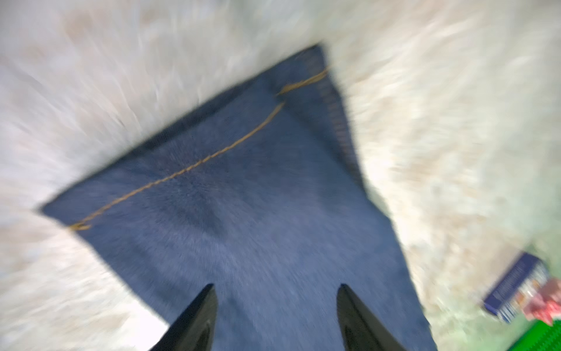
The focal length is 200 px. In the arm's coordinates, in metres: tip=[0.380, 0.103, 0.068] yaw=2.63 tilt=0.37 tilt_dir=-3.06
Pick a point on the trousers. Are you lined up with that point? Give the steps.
Trousers: pixel (234, 204)
Going straight down, the gripper lands at: (254, 241)
Error right in the picture ≈ -0.012 m
Error up in the picture ≈ 0.027 m
Picture right, in the arm's axes = (cos(yaw), sin(yaw)) = (cos(2.63), sin(2.63)) = (-0.872, 0.490)
Picture up, in the arm's axes = (-sin(yaw), cos(yaw)) = (-0.490, -0.872)
Move = error right · picture right + error up · picture up = -0.012 · (-0.872, 0.490) + 0.027 · (-0.490, -0.872) = (-0.003, -0.029) m
New position = tip + move = (0.380, 0.103) + (-0.003, -0.029) = (0.377, 0.074) m
Distance to move = √((-0.003)² + (-0.029)²) = 0.029 m
Lined up (within 0.02 m)? 0.029 ≥ 0.02, so no
